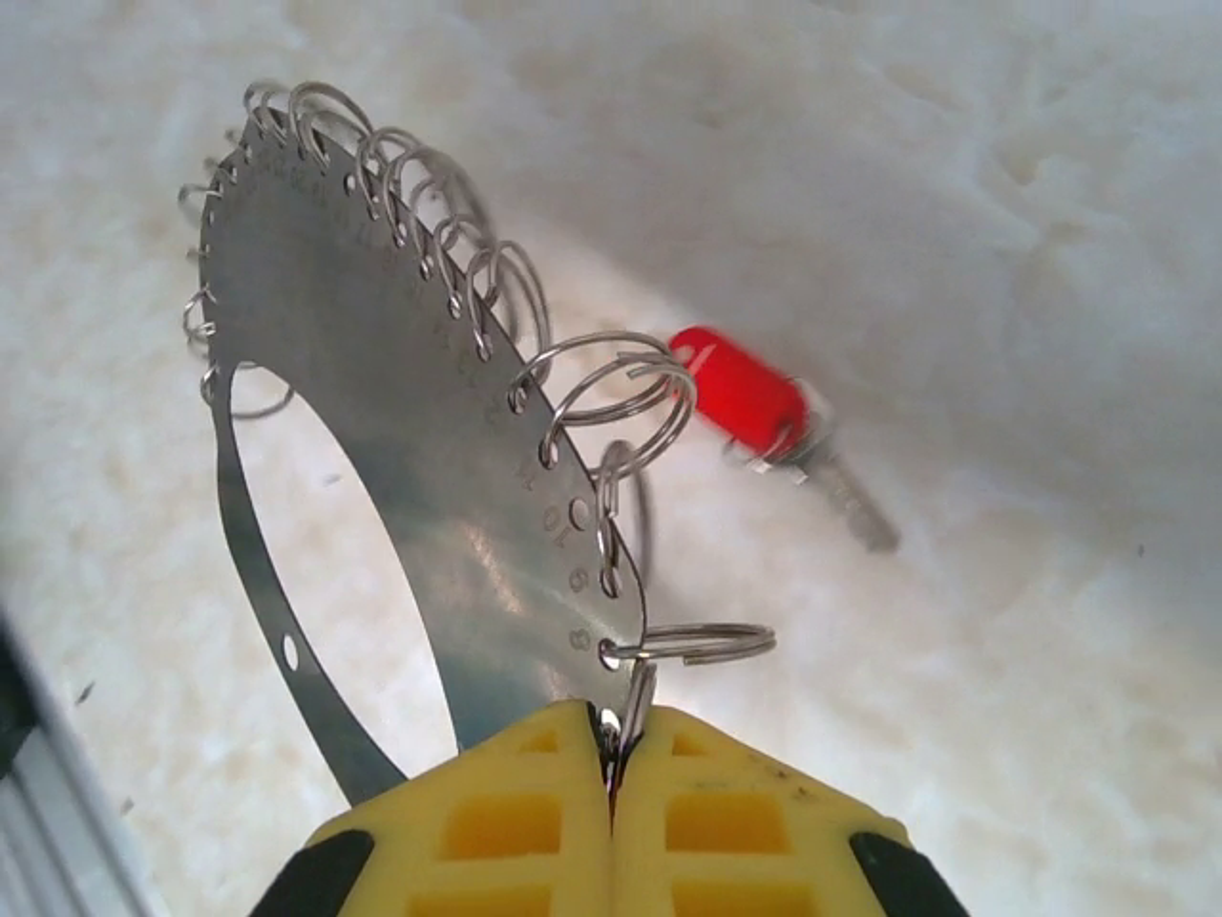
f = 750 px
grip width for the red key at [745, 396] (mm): 21
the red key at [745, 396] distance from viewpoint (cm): 20.5
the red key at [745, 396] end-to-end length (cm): 4.7
